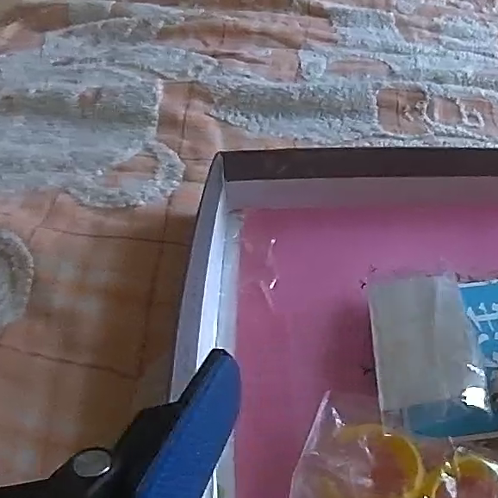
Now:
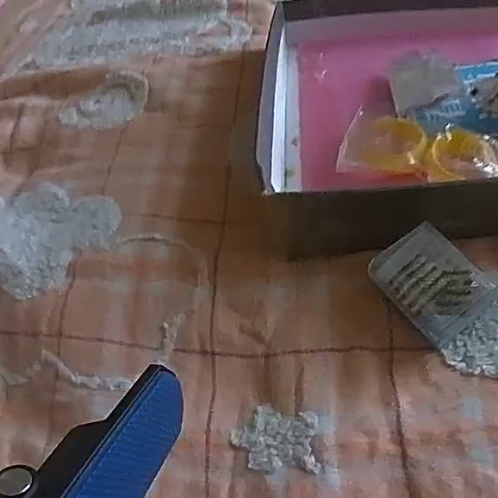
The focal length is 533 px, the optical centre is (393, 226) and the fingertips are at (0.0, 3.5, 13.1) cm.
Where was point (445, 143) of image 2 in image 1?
[451, 489]
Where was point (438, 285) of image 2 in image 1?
out of view
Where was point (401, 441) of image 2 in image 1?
out of view
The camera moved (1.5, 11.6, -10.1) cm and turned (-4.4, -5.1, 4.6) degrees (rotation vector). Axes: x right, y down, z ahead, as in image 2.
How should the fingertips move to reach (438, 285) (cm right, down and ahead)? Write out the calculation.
Match in image 1: out of view, so can't triangulate
Depth by eye: about 20.6 cm
Right of the camera = (x - centre x) * depth / focal length = (438 - 393) * 20.6 / 533 = 1.7 cm
Down from the camera = (y - centre y) * depth / focal length = (285 - 226) * 20.6 / 533 = 2.3 cm
From the fingertips = (right, down, depth) - fingertips = (1.7, 2.3, 20.6) - (0.0, 3.5, 13.1) = (1.7, -1.2, 7.5) cm
Would the fingertips close on that exact spot? no
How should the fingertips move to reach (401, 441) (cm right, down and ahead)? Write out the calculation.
Match in image 1: out of view, so can't triangulate
Depth by eye: about 18.6 cm
Right of the camera: about 0.3 cm
Down from the camera: about 8.0 cm
From the fingertips = (right, down, depth) - fingertips = (0.3, 8.0, 18.6) - (0.0, 3.5, 13.1) = (0.3, 4.5, 5.5) cm
Would the fingertips close on that exact spot? no
